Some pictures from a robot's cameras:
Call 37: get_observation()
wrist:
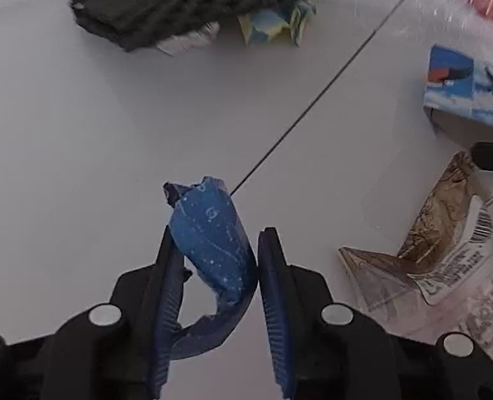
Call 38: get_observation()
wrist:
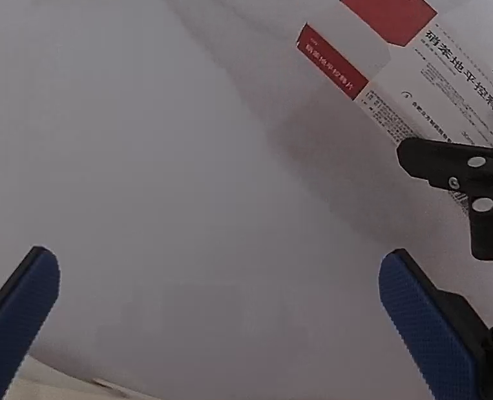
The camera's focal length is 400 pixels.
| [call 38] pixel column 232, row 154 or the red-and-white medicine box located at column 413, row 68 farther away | pixel column 232, row 154 |
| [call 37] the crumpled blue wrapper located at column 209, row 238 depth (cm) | 11 |
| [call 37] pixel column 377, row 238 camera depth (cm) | 20 |
